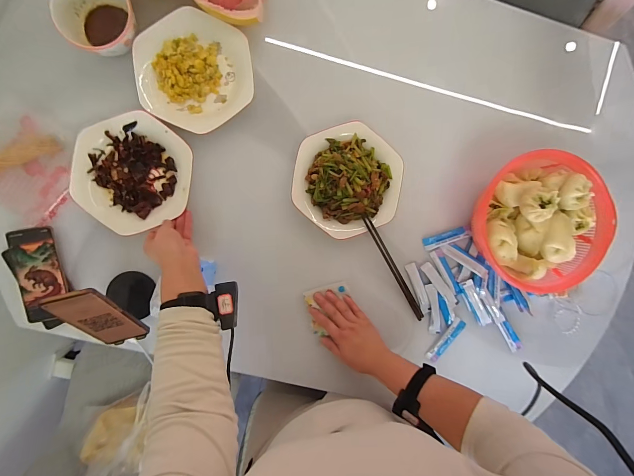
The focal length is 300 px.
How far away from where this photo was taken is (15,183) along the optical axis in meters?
0.52

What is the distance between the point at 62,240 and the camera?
54.0cm

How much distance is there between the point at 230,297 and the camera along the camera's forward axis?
0.45 meters

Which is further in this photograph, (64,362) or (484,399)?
(64,362)

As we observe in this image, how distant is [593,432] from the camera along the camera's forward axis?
4.248 ft

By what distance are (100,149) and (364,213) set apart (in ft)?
1.58

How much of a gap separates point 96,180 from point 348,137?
45.4 cm

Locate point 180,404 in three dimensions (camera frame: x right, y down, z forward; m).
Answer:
(-0.162, 0.199, 0.364)

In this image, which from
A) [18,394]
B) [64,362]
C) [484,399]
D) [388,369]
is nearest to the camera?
[484,399]

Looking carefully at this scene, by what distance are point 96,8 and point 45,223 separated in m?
0.39

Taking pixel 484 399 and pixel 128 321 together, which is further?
pixel 128 321

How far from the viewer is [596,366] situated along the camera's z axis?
1.32 m

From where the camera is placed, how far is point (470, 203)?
2.033 ft

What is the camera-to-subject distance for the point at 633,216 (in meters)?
0.65

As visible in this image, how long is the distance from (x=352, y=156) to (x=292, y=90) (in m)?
0.20

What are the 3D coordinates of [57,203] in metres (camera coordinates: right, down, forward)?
(-0.455, -0.060, 0.535)

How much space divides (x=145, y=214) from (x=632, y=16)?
1.93m

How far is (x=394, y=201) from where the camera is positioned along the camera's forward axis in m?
0.57

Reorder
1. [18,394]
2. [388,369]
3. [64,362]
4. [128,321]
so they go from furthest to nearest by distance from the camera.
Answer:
[64,362] > [18,394] > [388,369] > [128,321]

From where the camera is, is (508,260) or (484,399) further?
(508,260)

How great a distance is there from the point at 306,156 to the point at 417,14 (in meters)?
0.35

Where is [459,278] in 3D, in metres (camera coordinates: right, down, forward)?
(0.286, 0.081, 0.610)

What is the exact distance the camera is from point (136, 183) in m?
0.54
